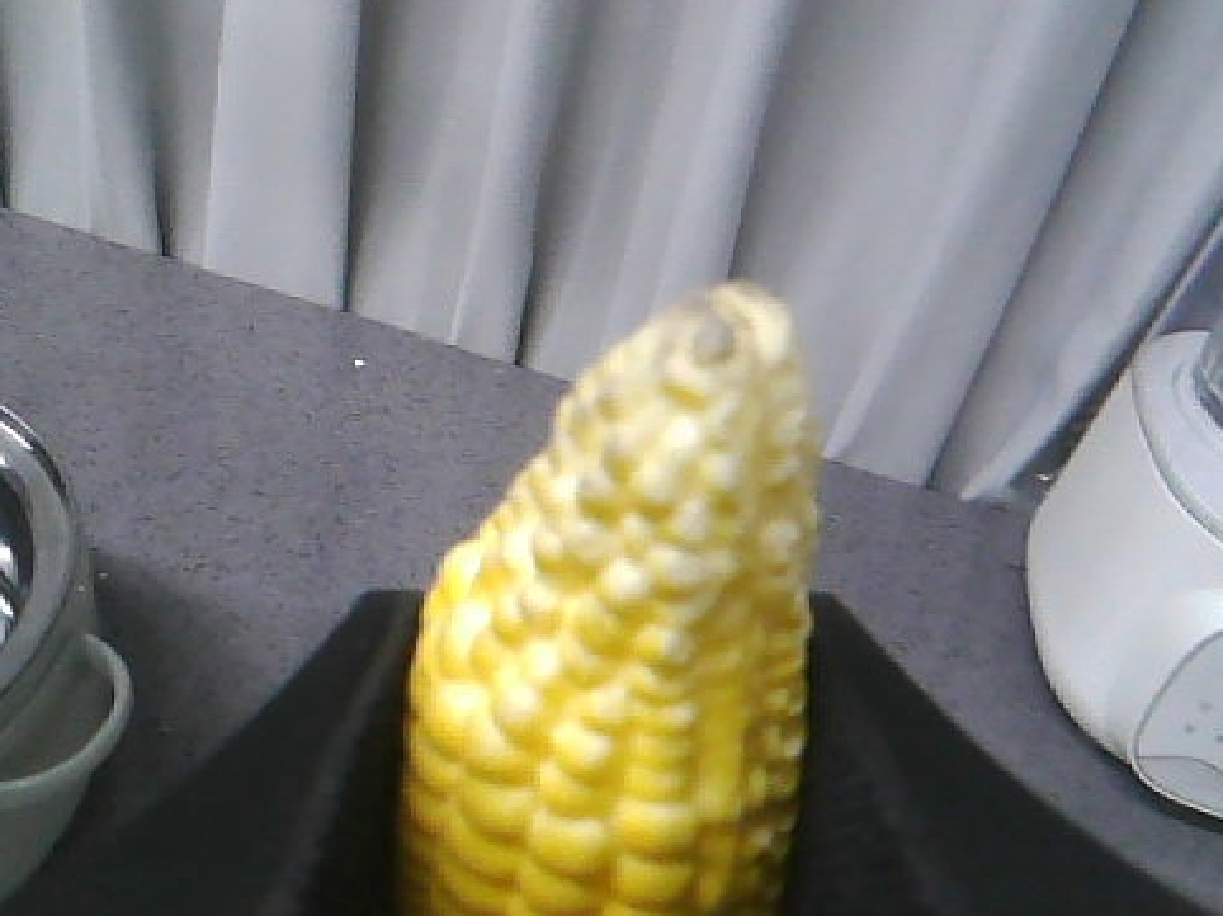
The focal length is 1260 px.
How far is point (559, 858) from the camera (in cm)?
9.0
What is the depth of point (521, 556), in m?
0.10
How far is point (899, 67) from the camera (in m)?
0.68
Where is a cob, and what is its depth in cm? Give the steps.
Position in the image: (607, 688)
Edge pixels: (420, 637), (804, 676)
Apparent size = sqrt((804 - 420)^2 + (676 - 637)^2) = 386 px
Real size ≈ 3.0 cm
Depth = focal length * real size / apparent size = 1260 * 3.0 / 386 = 9.8 cm
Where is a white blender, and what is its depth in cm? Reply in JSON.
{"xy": [1221, 551], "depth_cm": 55.5}
